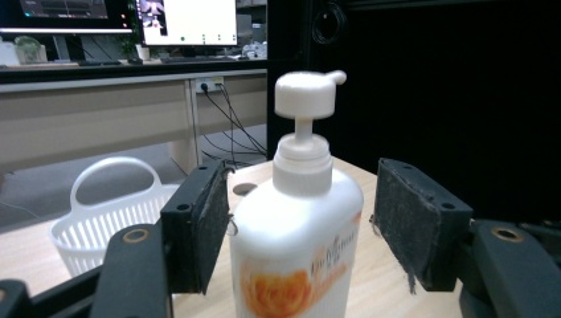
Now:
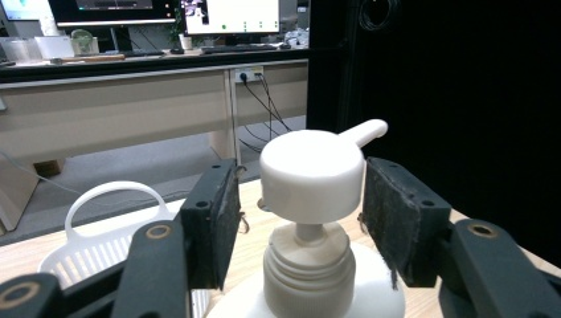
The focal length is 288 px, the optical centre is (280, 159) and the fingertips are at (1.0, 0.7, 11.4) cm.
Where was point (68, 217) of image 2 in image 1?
[72, 192]
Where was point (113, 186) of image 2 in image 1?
[110, 161]
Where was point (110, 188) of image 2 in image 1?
[108, 163]
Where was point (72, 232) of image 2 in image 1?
[74, 204]
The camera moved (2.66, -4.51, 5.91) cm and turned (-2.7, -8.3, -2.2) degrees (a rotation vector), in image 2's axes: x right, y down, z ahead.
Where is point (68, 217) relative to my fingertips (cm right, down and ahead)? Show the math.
Match in image 1: (72, 192)
Lens distortion: small
With the camera's turn undone = (72, 192) rotated by (2.7, 8.3, 2.2) degrees = (130, 170)
Parallax in x = 130 - 68 = 62 px
Pixels from centre = 130 - 280 = -150 px
Depth = (focal length * move right - pixels from centre * move ahead) / parallax = (288 * 2.66 - (-150) * 5.91) / 62 = (766.08 - (-886.5)) / 62 = 1652.58 / 62 = 26.7 cm
Right of the camera: about -19.9 cm
Down from the camera: about 5.5 cm
From the fingertips = (right, down, depth) - fingertips = (-19.9, 5.5, 26.7) - (1.0, 0.7, 11.4) = (-20.9, 4.8, 15.3) cm
Between the fingers? no
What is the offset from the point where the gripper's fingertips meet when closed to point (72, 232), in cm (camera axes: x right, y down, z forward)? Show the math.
Match in image 1: (74, 204)
Lens distortion: small
With the camera's turn undone = (74, 204) rotated by (2.7, 8.3, 2.2) degrees = (131, 180)
Parallax in x = 131 - 72 = 59 px
Pixels from centre = 131 - 280 = -149 px
Depth = (focal length * move right - pixels from centre * move ahead) / parallax = (288 * 2.66 - (-149) * 5.91) / 59 = (766.08 - (-880.59)) / 59 = 1646.67 / 59 = 27.9 cm
Right of the camera: about -20.4 cm
Down from the camera: about 7.2 cm
From the fingertips = (right, down, depth) - fingertips = (-20.4, 7.2, 27.9) - (1.0, 0.7, 11.4) = (-21.4, 6.5, 16.5) cm
Between the fingers? no
